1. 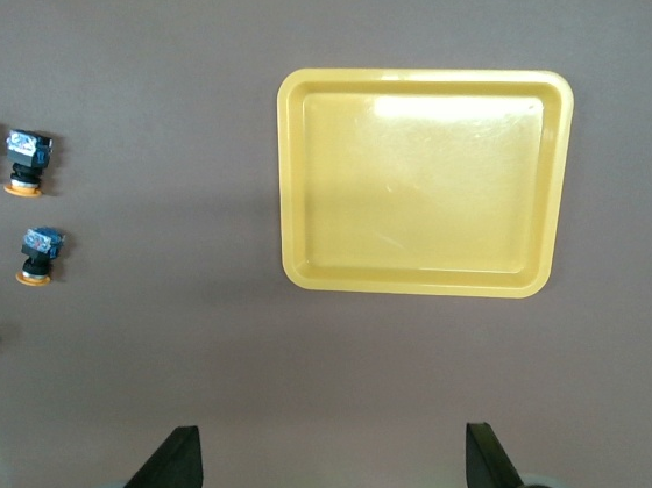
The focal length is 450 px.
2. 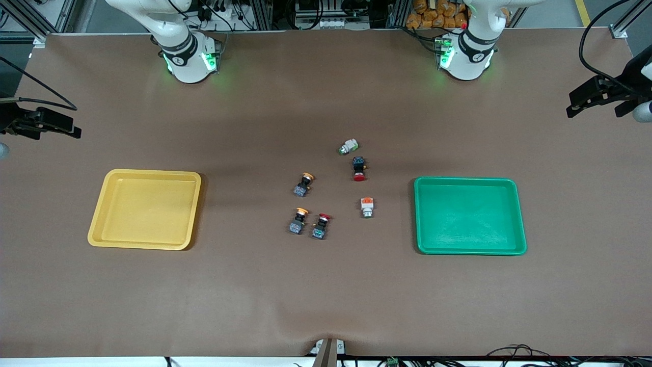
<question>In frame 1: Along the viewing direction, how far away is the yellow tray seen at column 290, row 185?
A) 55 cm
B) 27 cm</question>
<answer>A</answer>
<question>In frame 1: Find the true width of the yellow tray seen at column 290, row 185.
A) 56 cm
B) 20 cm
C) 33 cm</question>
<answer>C</answer>
